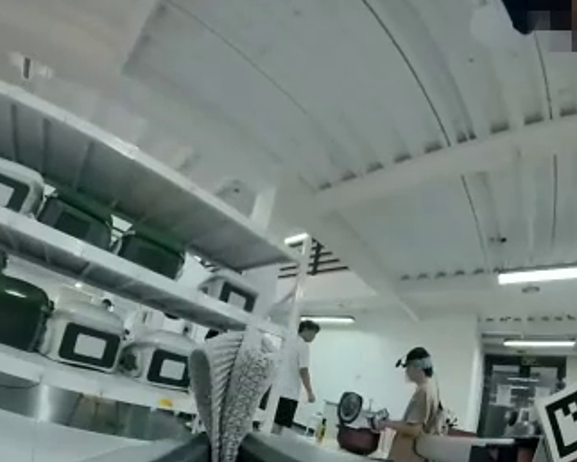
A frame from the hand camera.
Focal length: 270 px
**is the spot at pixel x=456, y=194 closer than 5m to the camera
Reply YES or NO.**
YES.

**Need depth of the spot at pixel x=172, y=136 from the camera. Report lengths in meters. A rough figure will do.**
The spot at pixel x=172, y=136 sits about 1.84m away.

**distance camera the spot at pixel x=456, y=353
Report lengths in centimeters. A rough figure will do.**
Roughly 403cm from the viewpoint.

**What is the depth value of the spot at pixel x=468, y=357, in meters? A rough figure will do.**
It's roughly 3.90m from the lens.

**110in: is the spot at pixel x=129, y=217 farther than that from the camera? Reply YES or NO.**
NO.

